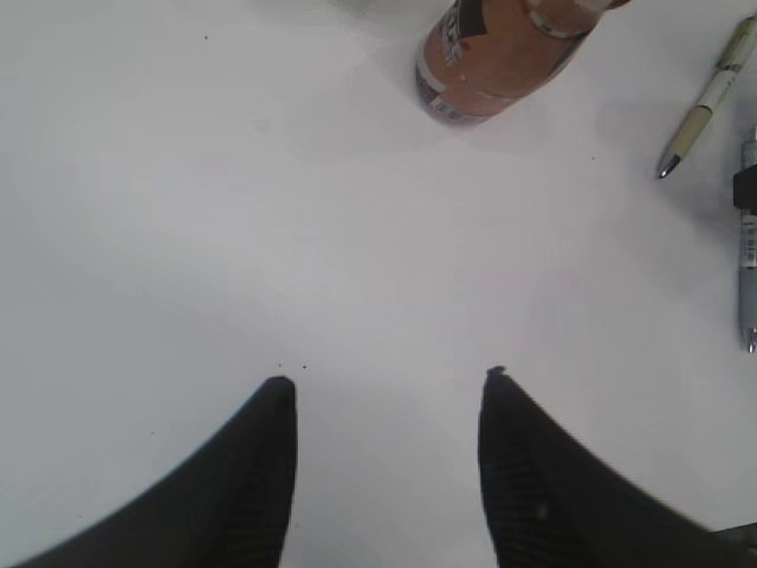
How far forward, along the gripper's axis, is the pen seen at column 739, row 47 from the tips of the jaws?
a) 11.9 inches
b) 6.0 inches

a

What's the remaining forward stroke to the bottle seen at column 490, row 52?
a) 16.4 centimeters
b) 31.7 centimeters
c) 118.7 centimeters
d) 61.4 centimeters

a

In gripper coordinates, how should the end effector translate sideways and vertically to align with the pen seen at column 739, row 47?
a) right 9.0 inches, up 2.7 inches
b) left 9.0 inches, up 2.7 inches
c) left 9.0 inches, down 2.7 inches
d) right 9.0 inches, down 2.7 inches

a

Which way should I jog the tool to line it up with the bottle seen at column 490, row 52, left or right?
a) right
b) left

a

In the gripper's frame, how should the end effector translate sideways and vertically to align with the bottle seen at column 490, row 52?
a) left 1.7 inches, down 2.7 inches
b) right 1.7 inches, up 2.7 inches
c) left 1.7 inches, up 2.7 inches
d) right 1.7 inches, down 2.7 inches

b

